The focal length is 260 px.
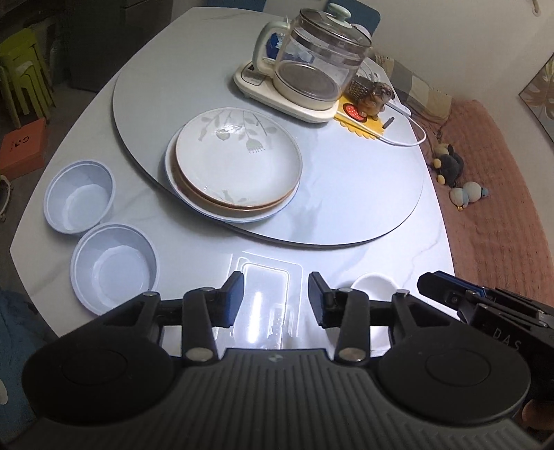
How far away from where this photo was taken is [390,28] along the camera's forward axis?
1309 millimetres

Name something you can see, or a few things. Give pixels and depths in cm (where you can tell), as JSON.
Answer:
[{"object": "small white dish", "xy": [374, 282], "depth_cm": 36.9}, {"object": "clear plastic tray", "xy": [265, 277]}, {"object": "yellow mat", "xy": [372, 124], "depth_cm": 61.0}, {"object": "round turntable", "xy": [363, 194], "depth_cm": 47.5}]

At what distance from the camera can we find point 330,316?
106 millimetres

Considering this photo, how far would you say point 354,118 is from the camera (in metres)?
0.59

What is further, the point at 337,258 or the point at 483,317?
the point at 337,258

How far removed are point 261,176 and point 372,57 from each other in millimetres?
1734

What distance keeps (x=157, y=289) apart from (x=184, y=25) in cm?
80.9

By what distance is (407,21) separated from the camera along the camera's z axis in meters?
1.23

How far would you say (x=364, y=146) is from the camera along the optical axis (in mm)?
551

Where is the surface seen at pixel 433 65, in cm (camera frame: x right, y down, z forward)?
(118.7, -114.3, 144.3)

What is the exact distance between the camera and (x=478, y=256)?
1.15m

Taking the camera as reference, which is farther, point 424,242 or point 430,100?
point 430,100

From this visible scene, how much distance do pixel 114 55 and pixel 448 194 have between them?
2.17 m

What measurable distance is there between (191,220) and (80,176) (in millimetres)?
199

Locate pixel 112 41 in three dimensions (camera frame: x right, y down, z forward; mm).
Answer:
(-936, -1002, 1000)

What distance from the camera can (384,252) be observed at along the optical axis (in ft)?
1.48

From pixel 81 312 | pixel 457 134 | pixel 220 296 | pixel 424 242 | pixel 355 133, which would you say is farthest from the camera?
pixel 457 134

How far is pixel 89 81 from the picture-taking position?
1.24 meters
